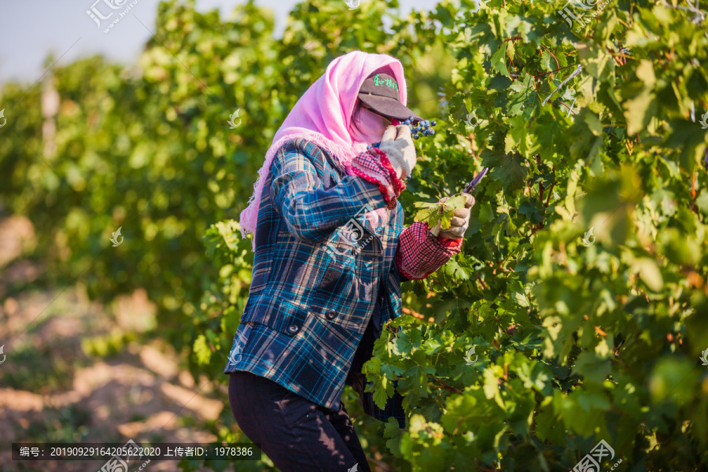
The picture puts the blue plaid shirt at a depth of 1.56 metres.
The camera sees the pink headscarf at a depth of 1.64 metres.
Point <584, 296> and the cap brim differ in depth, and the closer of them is point <584, 296>.
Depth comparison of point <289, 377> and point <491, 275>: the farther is point <491, 275>.
